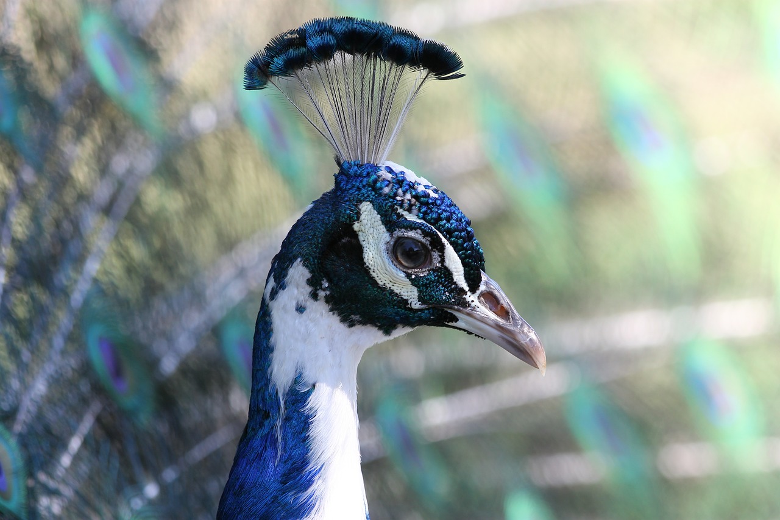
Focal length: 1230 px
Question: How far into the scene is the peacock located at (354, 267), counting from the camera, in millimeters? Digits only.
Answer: 518

